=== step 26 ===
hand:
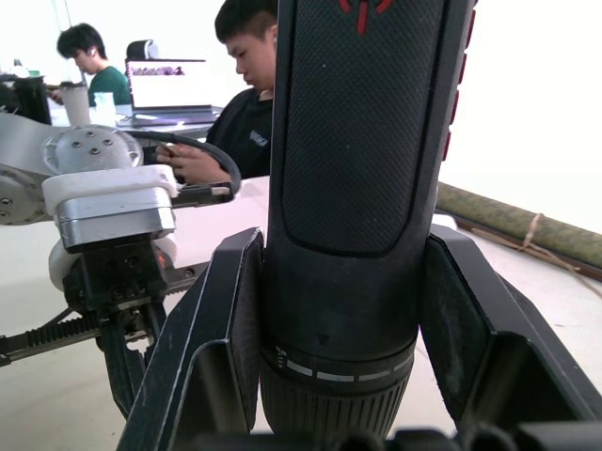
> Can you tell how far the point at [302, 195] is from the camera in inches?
2.9 in.
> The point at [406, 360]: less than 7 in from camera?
Yes.
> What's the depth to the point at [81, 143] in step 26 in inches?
7.5 in.
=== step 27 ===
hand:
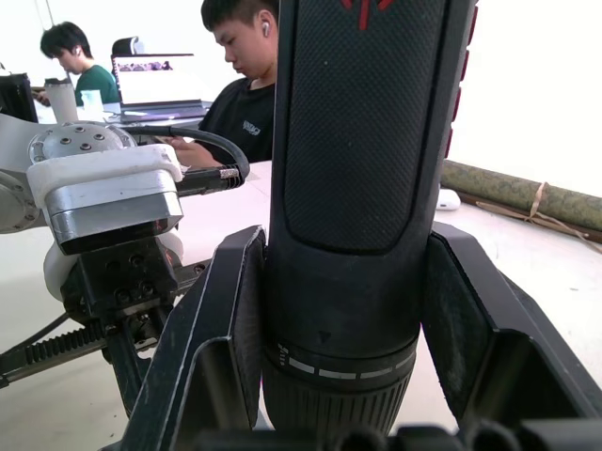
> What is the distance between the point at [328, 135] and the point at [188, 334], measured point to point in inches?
1.7 in.
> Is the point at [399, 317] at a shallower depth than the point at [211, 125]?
Yes.
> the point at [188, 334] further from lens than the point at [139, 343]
No.
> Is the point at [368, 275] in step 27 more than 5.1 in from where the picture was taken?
No.
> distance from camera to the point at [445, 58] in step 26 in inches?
2.5 in.
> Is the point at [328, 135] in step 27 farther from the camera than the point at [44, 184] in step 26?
No.
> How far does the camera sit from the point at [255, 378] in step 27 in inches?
3.0 in.
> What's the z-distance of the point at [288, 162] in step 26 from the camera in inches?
2.9 in.
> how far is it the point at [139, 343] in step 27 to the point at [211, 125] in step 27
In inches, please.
37.5 in.
